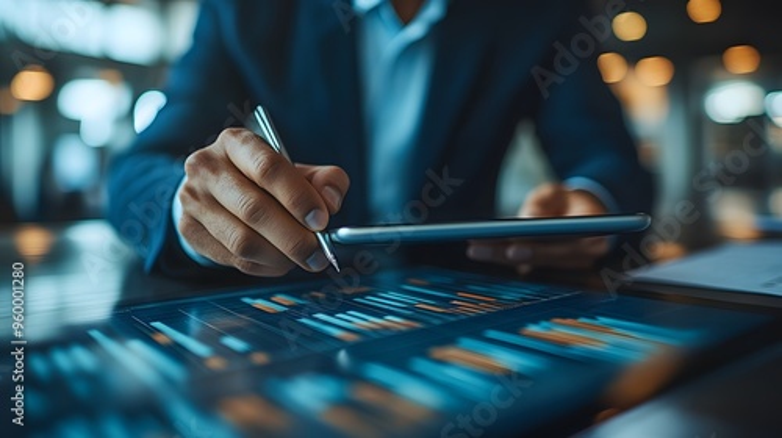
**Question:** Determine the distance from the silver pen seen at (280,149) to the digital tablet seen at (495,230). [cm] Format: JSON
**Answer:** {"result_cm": 16.3}

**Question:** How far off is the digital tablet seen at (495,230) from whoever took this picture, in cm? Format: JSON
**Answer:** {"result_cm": 60.8}

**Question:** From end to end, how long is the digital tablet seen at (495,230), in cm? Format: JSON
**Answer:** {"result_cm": 22.9}

